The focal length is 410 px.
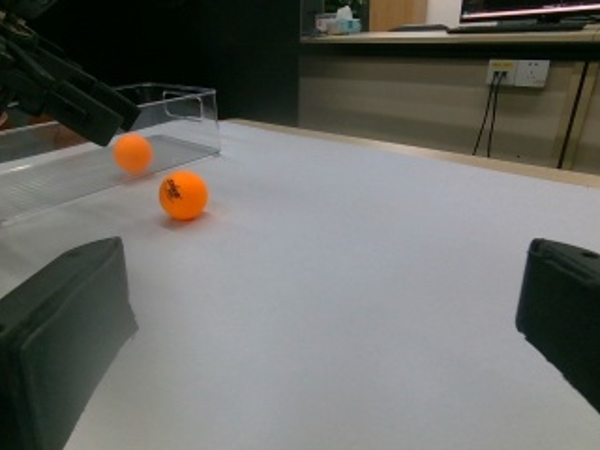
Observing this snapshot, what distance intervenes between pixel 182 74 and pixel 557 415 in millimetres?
923

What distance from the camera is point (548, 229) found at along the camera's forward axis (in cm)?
30.5

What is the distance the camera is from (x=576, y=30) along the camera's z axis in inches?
49.10

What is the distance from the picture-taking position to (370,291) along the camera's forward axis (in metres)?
0.24

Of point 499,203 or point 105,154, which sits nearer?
point 499,203

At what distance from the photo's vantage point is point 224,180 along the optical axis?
0.42 metres

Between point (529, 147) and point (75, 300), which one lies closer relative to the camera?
point (75, 300)

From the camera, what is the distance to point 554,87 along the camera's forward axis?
1316 millimetres

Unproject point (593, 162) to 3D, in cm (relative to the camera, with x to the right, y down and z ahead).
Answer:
(93.1, -20.0, 132.2)

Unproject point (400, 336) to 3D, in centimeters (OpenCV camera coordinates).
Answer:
(5.1, 5.7, 20.9)

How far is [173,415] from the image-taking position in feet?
0.56

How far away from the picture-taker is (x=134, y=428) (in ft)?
0.54

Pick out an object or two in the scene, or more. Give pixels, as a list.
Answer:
- clear tray (75,150)

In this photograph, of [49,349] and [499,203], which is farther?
[499,203]

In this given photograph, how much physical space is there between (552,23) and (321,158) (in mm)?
1412

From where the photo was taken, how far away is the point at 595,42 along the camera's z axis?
120.1 centimetres

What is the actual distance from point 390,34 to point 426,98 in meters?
0.31

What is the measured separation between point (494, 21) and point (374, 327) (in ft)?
5.60
